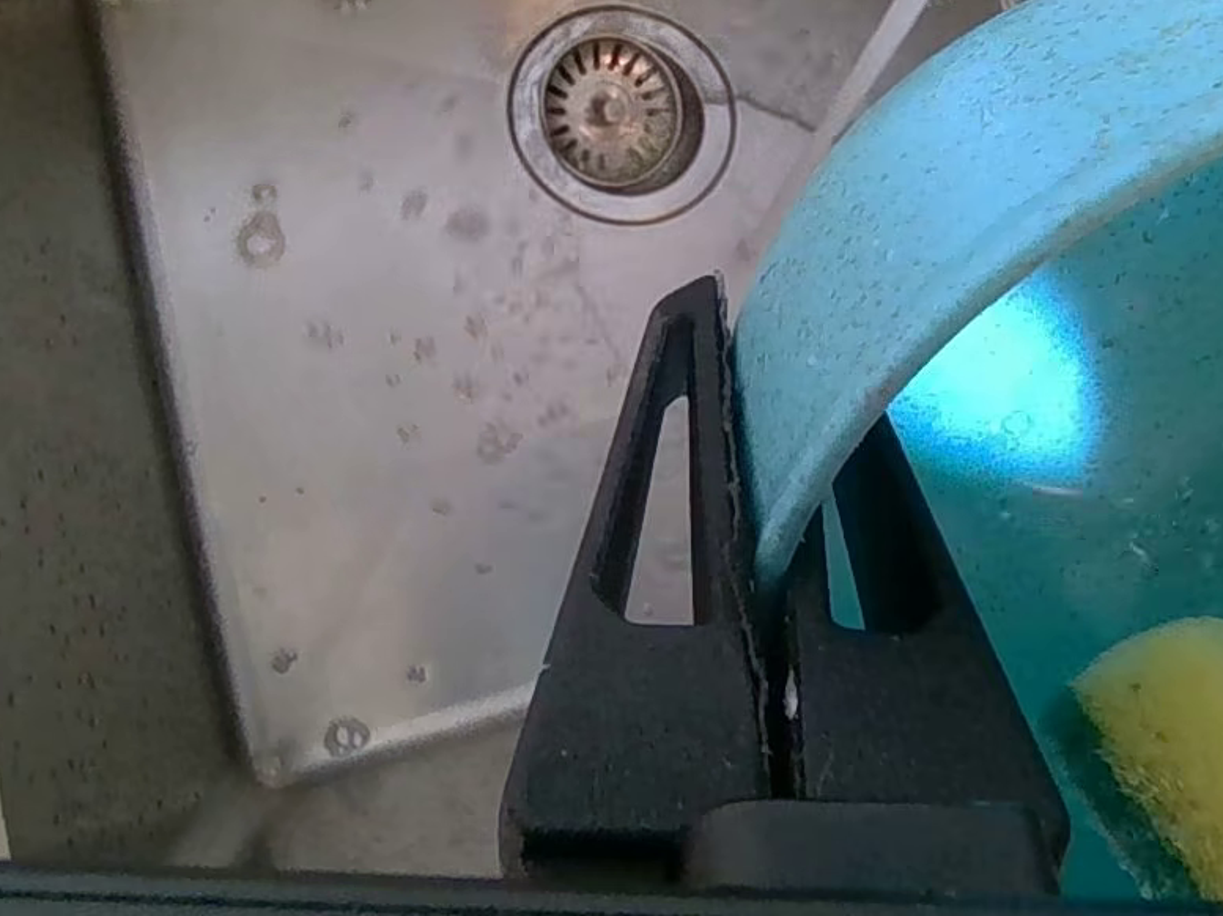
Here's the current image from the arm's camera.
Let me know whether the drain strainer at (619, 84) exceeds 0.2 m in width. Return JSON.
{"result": false}
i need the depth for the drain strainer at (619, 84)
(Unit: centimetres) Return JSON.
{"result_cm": 53.4}
